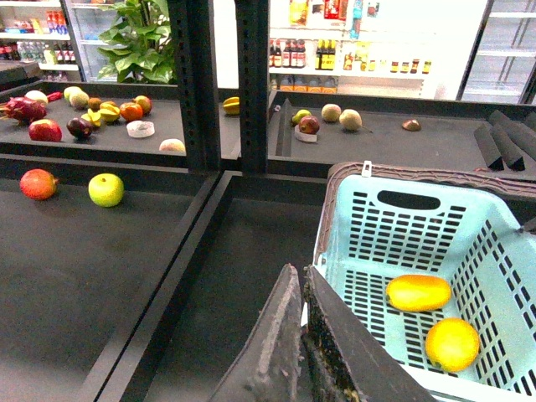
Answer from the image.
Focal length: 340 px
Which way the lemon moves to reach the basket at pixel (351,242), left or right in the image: left.
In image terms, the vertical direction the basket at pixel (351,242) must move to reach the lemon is down.
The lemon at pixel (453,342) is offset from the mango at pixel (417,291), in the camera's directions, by 1.2cm right, 5.0cm down and 8.7cm back.
